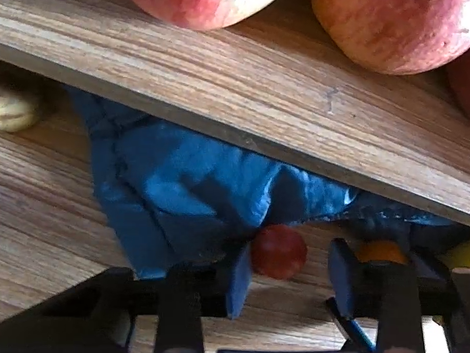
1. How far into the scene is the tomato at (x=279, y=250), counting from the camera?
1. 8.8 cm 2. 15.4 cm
2
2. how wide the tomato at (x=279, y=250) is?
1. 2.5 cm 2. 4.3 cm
1
